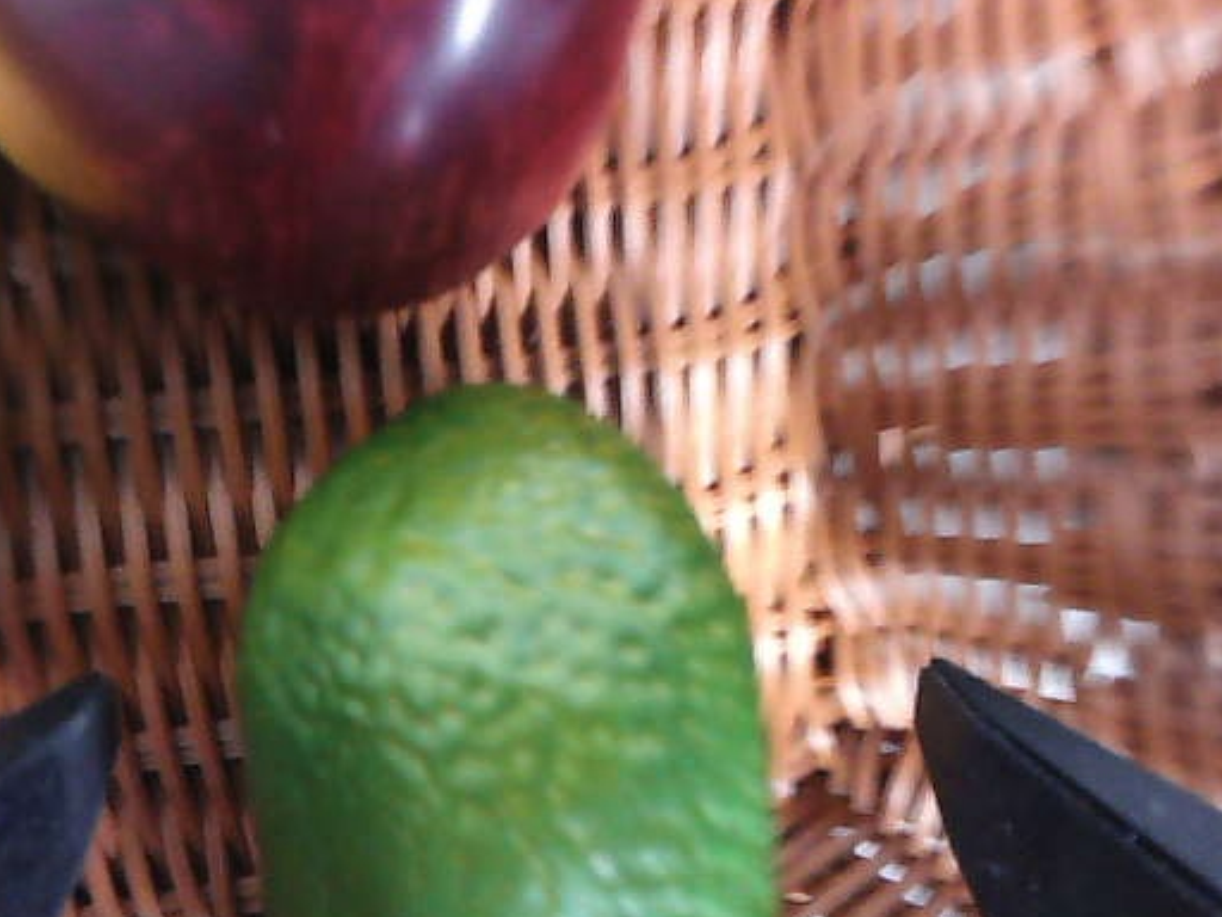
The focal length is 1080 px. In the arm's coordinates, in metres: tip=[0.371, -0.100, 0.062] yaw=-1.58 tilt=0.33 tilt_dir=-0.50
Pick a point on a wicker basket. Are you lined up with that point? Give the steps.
Wicker basket: at (982, 292)
Spot straight below the gripper: (530, 695)
Offset right in the image ≈ 0.054 m
Offset up in the image ≈ 0.045 m
Image right, in the arm's axes = (cos(yaw), sin(yaw)) = (cos(-1.58), sin(-1.58)) = (-0.009, -1.000)
Image up, in the arm's axes = (-sin(yaw), cos(yaw)) = (1.000, -0.009)
Move = offset right × image right + offset up × image up = 0.054 × (-0.009, -1.000) + 0.045 × (1.000, -0.009) = (0.045, -0.054) m
New position = tip + move = (0.371, -0.100) + (0.045, -0.054) = (0.416, -0.154) m
Distance to move = √(0.045² + (-0.054)²) = 0.070 m
Lined up (within 0.02 m)? 0.070 ≥ 0.02, so no
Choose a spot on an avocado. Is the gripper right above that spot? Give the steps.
Avocado: at (504, 748)
Spot straight below the gripper: (530, 695)
Offset right in the image ≈ -0.006 m
Offset up in the image ≈ 0.003 m
Image right, in the arm's axes = (cos(yaw), sin(yaw)) = (cos(-1.58), sin(-1.58)) = (-0.009, -1.000)
Image up, in the arm's axes = (-sin(yaw), cos(yaw)) = (1.000, -0.009)
Move = offset right × image right + offset up × image up = -0.006 × (-0.009, -1.000) + 0.003 × (1.000, -0.009) = (0.003, 0.006) m
New position = tip + move = (0.371, -0.100) + (0.003, 0.006) = (0.374, -0.094) m
Distance to move = √(0.003² + 0.006²) = 0.007 m
Lined up (within 0.02 m)? 0.007 < 0.02, so yes
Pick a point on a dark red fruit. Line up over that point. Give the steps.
Dark red fruit: at (292, 56)
Spot straight below the gripper: (530, 695)
Offset right in the image ≈ -0.024 m
Offset up in the image ≈ 0.062 m
Image right, in the arm's axes = (cos(yaw), sin(yaw)) = (cos(-1.58), sin(-1.58)) = (-0.009, -1.000)
Image up, in the arm's axes = (-sin(yaw), cos(yaw)) = (1.000, -0.009)
Move = offset right × image right + offset up × image up = -0.024 × (-0.009, -1.000) + 0.062 × (1.000, -0.009) = (0.062, 0.023) m
New position = tip + move = (0.371, -0.100) + (0.062, 0.023) = (0.433, -0.077) m
Distance to move = √(0.062² + 0.023²) = 0.066 m
Lined up before moving (within 0.02 m)? 0.066 ≥ 0.02, so no
